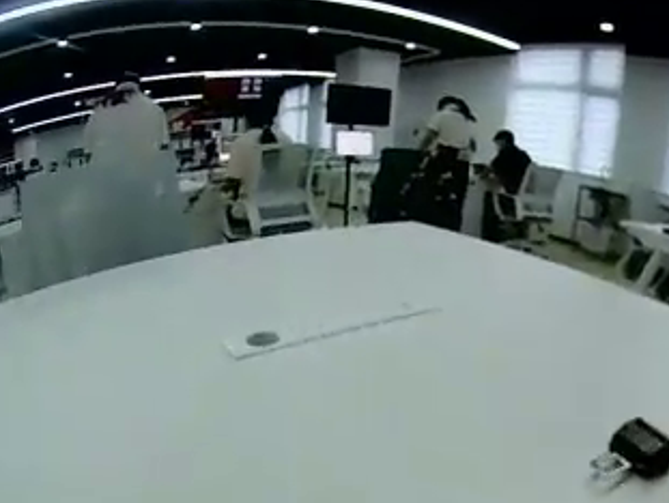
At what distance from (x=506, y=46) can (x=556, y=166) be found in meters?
1.74

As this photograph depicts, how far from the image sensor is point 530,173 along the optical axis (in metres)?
4.29

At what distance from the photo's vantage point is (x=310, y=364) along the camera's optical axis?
1.576 ft

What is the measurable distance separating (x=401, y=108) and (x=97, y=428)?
680.3cm

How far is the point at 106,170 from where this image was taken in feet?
3.66

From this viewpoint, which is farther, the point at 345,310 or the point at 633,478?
the point at 345,310

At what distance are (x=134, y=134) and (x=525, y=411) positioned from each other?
99.00 inches

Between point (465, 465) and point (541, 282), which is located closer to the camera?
point (465, 465)

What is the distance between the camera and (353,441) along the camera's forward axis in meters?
0.34

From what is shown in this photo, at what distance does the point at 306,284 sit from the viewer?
0.77 metres

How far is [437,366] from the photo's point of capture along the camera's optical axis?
0.47m

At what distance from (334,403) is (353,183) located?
4152 mm

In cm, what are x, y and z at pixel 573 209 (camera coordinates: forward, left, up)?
(429.2, -239.6, 55.0)

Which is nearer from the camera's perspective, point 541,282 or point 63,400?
point 63,400

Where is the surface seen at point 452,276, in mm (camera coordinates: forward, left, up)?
(804, -211, -42)

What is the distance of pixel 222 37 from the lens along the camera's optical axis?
5.69 meters

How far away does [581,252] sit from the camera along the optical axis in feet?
13.15

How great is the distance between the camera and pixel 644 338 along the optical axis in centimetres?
53.6

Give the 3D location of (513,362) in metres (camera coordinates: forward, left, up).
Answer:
(0.471, -0.198, -0.119)

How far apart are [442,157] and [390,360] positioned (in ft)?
9.65

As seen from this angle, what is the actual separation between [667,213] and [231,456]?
175.39 inches

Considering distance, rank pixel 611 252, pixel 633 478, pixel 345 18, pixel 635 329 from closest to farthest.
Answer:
pixel 633 478 → pixel 635 329 → pixel 611 252 → pixel 345 18

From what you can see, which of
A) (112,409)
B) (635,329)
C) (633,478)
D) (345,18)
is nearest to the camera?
(633,478)
